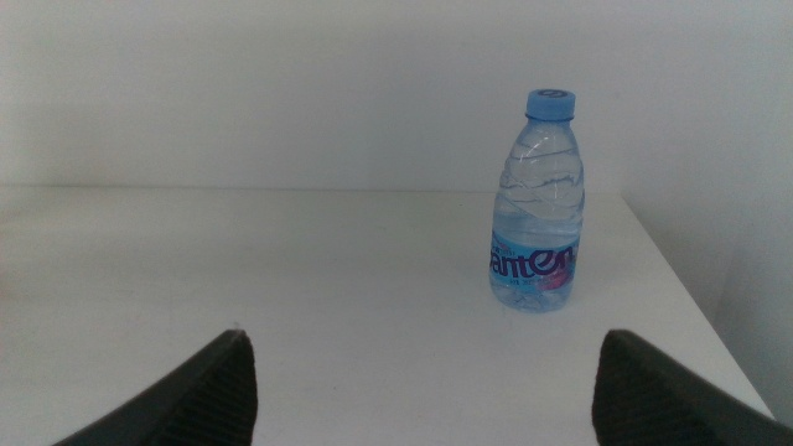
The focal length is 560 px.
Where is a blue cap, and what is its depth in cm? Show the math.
Position in the image: (552, 107)
Endpoints: (527, 105), (574, 105)
Apparent size = 574 - 527 = 47 px
True size ≈ 3.1 cm
Distance = focal length * true size / apparent size = 560 * 3.1 / 47 = 36.9 cm
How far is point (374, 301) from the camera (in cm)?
46.0
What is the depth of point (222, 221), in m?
0.58
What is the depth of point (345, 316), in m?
0.44
